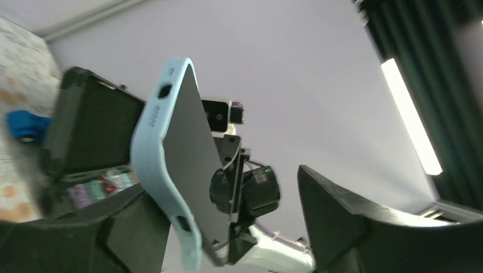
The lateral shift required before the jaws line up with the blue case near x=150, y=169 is 1.1 in left.
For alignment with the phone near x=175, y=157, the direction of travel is left.
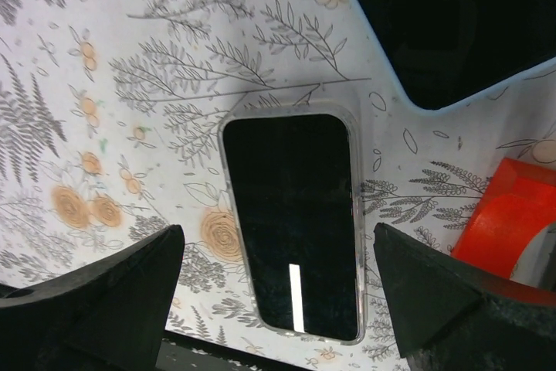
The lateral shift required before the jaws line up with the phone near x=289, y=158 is 0.2 in right.
